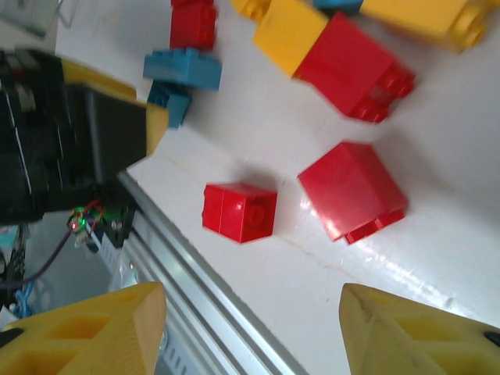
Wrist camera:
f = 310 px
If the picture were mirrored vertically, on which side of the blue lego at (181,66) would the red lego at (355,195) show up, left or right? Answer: right
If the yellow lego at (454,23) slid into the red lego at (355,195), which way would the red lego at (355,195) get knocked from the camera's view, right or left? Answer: left
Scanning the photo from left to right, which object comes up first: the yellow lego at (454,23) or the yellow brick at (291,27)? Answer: the yellow brick
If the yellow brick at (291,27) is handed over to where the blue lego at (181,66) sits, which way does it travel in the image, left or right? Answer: left
